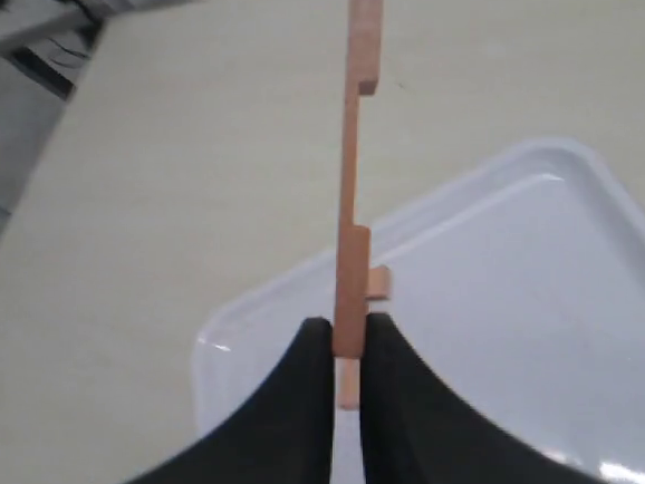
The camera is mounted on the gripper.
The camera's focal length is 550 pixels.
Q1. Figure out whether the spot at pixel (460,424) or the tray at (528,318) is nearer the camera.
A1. spot at pixel (460,424)

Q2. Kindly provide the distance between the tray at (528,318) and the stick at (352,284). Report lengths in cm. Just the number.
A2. 17.9

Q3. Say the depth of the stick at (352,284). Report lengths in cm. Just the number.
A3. 11.2

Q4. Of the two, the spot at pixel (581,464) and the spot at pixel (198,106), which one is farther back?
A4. spot at pixel (198,106)

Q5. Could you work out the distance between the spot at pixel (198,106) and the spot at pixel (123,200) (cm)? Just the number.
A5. 10.8

